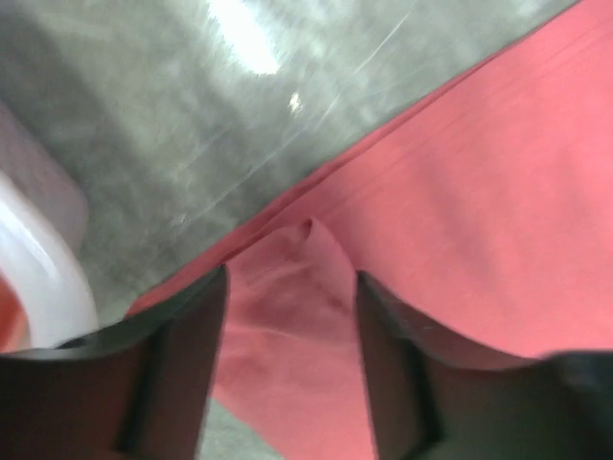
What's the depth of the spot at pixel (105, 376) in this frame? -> Around 6.0cm.
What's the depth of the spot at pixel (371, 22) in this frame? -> Around 16.6cm.
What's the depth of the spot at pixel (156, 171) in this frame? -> Around 17.7cm.
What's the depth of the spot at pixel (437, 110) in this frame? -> Around 18.2cm.
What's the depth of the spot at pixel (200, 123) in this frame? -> Around 17.2cm.
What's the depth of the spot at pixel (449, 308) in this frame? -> Around 22.2cm.
